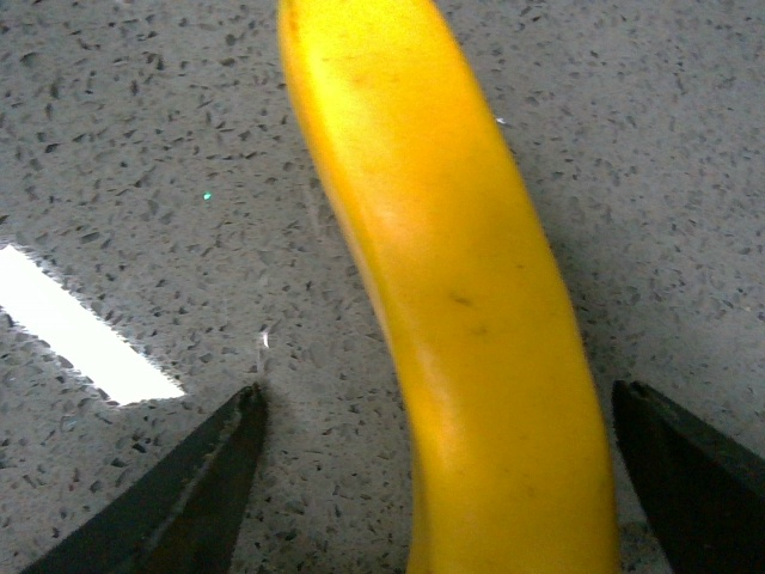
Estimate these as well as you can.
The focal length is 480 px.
I need to move sideways to line up with the banana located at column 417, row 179, and the move is 0.2 cm to the left.
According to the wrist camera, the banana sits relative to the claw's center line at 4.6 cm up.
